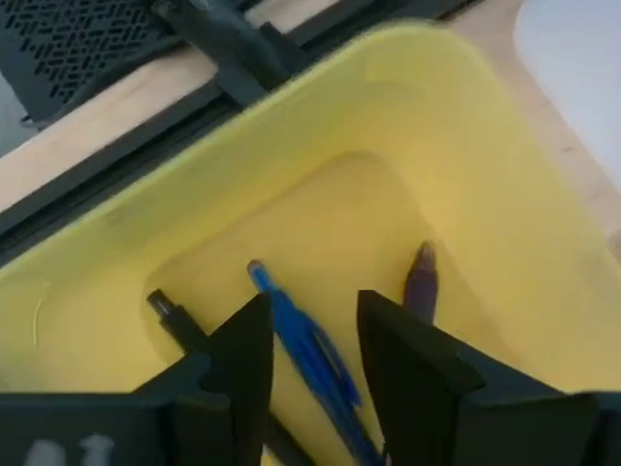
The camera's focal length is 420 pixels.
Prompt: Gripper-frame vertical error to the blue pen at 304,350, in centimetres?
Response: 2.9 cm down

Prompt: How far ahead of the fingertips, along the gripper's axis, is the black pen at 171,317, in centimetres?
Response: 3.0 cm

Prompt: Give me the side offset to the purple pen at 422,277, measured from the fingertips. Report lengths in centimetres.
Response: 4.0 cm to the right

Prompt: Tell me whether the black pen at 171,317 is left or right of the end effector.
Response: Left

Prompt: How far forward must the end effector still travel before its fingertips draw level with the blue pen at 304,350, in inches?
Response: 1.0 in

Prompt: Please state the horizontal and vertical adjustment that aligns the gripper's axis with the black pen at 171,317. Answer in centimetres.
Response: 4.6 cm to the left and 2.1 cm down

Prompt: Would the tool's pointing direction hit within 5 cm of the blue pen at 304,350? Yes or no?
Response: Yes

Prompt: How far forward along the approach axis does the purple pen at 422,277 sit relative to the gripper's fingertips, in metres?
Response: 0.032 m

